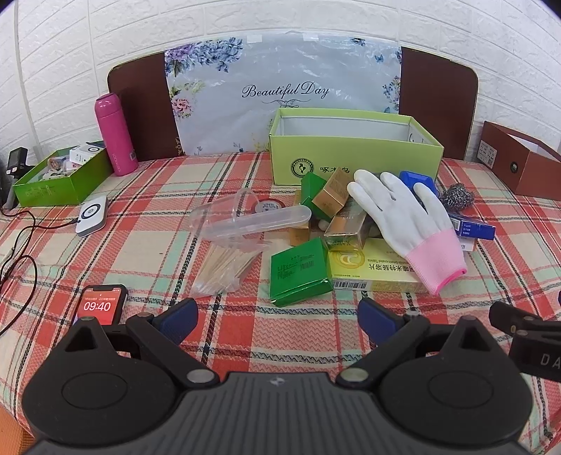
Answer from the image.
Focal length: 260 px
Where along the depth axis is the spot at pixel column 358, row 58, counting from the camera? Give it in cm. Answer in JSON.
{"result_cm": 41}
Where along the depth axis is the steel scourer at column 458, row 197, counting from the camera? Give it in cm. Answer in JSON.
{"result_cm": 34}
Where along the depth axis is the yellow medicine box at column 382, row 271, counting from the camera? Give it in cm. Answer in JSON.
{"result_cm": 26}
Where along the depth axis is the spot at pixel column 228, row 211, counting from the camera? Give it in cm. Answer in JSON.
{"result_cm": 37}
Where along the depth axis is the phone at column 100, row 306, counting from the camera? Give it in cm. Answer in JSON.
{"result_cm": 24}
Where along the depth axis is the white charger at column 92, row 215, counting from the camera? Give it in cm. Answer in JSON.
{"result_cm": 37}
